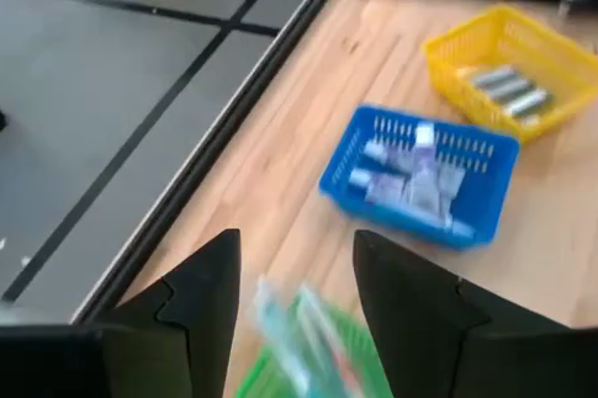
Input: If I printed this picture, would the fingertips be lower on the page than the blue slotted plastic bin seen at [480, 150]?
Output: Yes.
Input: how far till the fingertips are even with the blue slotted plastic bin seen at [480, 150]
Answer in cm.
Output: Something like 27.1 cm.
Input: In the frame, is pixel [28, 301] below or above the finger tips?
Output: Pixel [28, 301] appears below the finger tips in the frame.
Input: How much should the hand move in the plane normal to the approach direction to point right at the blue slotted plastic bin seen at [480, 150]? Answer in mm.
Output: It's 196 mm right and 47 mm down.
